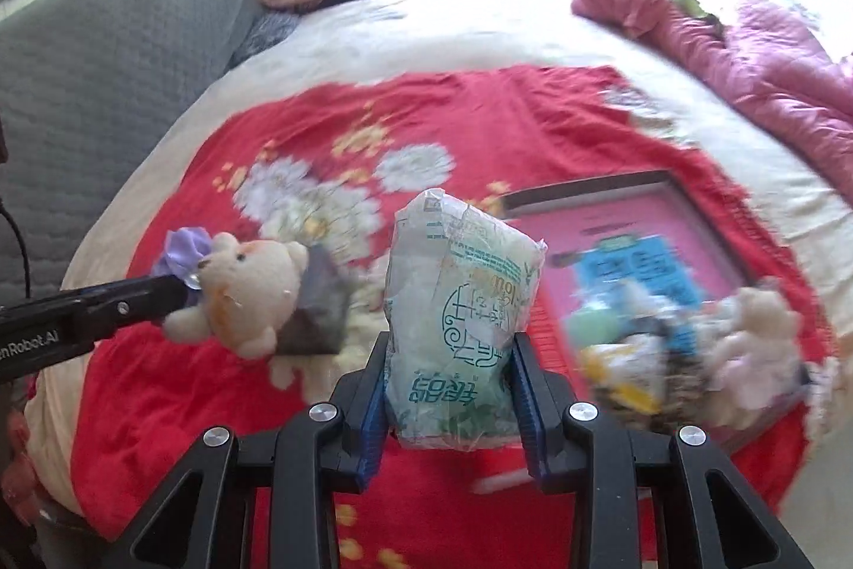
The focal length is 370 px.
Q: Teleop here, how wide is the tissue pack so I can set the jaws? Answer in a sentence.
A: I'd put it at 0.040 m.
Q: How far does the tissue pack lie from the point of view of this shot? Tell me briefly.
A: 0.099 m, roughly.
